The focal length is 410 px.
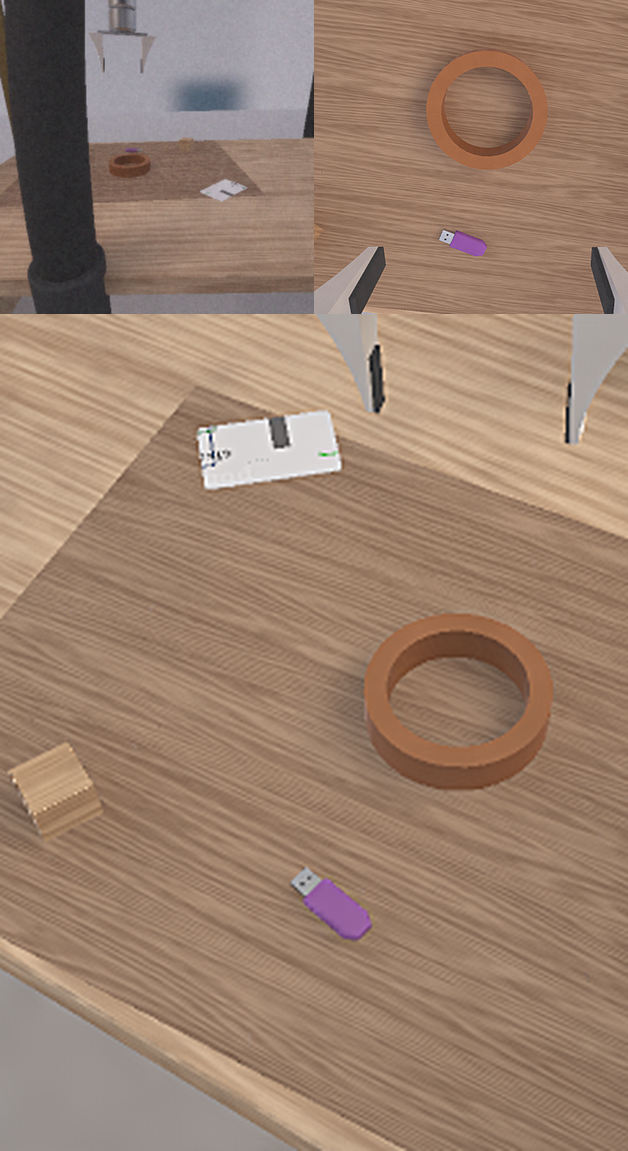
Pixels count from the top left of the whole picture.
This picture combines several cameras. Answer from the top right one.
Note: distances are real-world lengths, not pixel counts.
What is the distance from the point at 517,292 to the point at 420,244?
113 millimetres

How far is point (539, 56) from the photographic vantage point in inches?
13.69

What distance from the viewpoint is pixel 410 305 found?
1.434ft

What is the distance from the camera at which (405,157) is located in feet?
1.259

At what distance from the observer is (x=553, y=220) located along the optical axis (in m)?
0.398

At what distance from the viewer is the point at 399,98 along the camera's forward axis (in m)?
0.366

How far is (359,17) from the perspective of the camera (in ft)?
1.134

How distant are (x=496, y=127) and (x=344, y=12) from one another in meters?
0.156

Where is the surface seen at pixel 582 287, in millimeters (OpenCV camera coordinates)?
(116, 136, 422)

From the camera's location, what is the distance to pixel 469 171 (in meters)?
0.385

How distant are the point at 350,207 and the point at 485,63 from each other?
18.9 centimetres

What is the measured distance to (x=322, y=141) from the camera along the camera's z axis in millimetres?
382

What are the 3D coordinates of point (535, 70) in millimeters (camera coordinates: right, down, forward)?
(56, -74, 352)

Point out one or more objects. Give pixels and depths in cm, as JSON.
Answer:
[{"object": "USB stick", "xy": [463, 242], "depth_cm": 40.1}]

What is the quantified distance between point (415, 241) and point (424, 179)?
67mm
